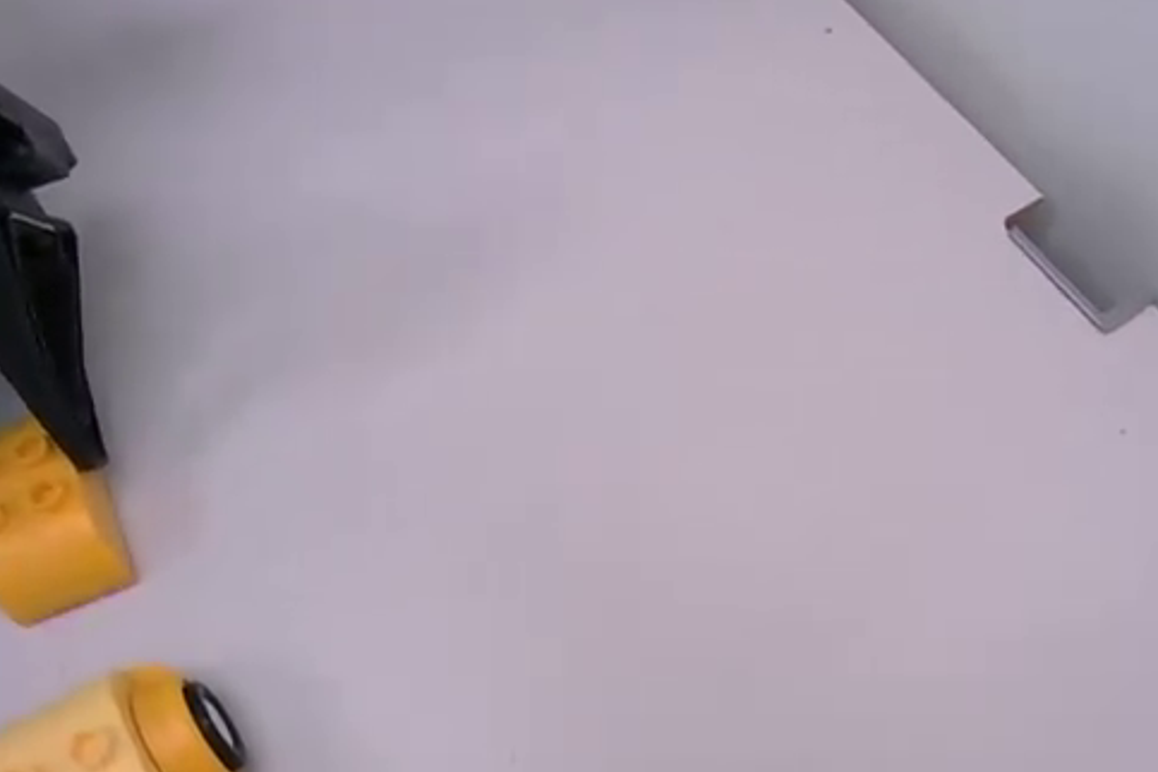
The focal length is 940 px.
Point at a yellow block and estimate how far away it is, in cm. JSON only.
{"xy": [37, 519], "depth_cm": 26.2}
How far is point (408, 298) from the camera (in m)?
0.34
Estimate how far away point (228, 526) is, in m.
0.29
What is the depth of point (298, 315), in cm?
32.5
